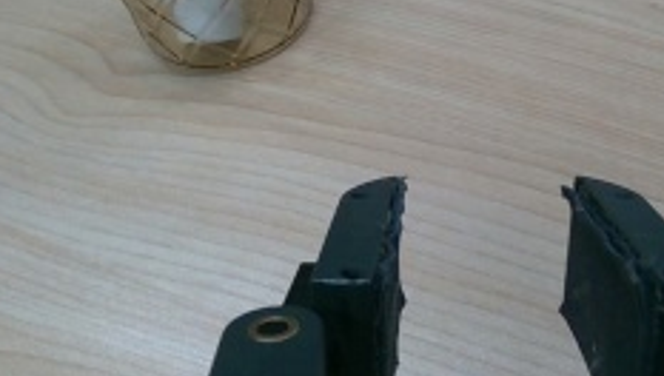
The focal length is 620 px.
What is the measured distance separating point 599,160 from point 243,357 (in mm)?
160

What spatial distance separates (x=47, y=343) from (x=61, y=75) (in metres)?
0.120

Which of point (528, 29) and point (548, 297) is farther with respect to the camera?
point (528, 29)

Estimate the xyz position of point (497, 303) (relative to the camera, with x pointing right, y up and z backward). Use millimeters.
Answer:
(46, -32, -169)

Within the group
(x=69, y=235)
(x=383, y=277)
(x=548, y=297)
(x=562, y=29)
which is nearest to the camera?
(x=383, y=277)

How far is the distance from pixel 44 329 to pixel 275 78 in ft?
0.375

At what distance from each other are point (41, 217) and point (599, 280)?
0.623 feet

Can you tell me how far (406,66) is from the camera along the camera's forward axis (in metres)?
0.235

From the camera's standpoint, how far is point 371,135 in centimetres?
21.6

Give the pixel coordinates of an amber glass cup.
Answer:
(260, 4)

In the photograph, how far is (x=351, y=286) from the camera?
74 millimetres

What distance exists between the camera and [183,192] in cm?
21.6

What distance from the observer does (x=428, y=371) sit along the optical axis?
0.528 feet

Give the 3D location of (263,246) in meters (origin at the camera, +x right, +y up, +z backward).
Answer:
(-0.020, -0.018, -0.196)

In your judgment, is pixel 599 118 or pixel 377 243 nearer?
pixel 377 243

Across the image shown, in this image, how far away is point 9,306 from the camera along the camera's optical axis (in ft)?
0.656

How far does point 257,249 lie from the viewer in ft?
0.642

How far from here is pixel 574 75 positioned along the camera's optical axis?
0.711 ft
